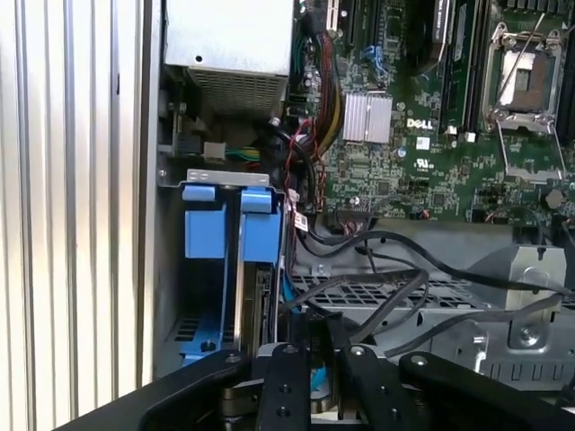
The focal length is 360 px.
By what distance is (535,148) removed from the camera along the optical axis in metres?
0.354

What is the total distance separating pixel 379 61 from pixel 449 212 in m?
0.161

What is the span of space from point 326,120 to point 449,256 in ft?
0.685

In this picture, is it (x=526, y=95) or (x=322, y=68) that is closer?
(x=322, y=68)

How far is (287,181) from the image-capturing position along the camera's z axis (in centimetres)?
27.5

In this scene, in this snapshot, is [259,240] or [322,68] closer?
[259,240]

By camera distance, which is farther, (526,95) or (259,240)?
(526,95)

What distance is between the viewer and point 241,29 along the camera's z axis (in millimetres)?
175

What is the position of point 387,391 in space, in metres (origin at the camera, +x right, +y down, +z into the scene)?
(0.024, 0.042, 0.085)

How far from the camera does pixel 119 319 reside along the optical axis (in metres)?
0.351

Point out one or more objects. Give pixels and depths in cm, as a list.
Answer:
- disk (263, 295): 20.4 cm

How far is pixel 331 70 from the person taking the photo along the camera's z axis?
254mm

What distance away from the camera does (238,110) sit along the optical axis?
279 millimetres

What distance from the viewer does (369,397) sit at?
8.3cm

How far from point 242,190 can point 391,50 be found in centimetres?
22.8

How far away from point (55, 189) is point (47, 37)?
135 mm

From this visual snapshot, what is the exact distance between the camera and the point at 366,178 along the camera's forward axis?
1.113ft

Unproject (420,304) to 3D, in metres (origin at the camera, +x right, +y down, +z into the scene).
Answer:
(0.104, 0.066, 0.276)
